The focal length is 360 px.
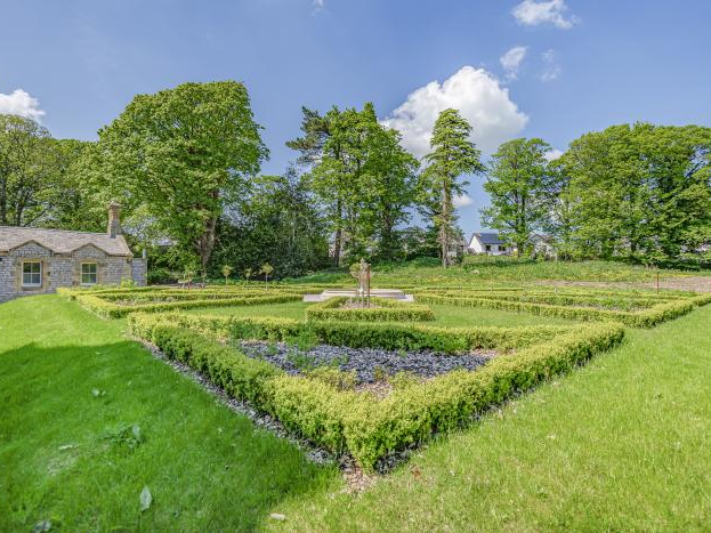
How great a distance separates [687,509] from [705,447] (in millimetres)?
1151

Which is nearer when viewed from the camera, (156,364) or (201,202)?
(156,364)

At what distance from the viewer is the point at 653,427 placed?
12.0 feet

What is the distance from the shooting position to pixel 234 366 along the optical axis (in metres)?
5.05

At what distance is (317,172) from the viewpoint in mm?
30118

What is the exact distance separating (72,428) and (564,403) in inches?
237

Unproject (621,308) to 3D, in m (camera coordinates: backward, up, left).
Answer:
(-11.93, -1.42, -8.96)

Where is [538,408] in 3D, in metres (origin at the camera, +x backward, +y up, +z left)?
(-4.25, -1.68, -2.17)

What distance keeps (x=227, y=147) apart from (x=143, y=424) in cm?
2410

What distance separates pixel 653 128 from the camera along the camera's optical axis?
101 feet

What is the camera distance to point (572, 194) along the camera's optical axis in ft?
106

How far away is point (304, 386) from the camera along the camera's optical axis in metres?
4.07

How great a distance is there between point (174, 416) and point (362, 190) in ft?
87.1

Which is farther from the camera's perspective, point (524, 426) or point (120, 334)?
point (120, 334)

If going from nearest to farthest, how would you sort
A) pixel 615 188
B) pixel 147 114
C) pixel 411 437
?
pixel 411 437 → pixel 147 114 → pixel 615 188

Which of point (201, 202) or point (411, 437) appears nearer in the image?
point (411, 437)

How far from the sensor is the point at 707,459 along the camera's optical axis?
305 centimetres

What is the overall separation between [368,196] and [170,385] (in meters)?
25.2

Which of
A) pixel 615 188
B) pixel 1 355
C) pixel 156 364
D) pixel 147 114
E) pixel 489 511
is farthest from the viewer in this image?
pixel 615 188

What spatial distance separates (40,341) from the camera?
29.2 feet

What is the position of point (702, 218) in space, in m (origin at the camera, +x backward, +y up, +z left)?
(-28.11, 3.84, -27.75)

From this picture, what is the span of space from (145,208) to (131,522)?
24.4m

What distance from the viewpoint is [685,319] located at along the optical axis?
9.80m
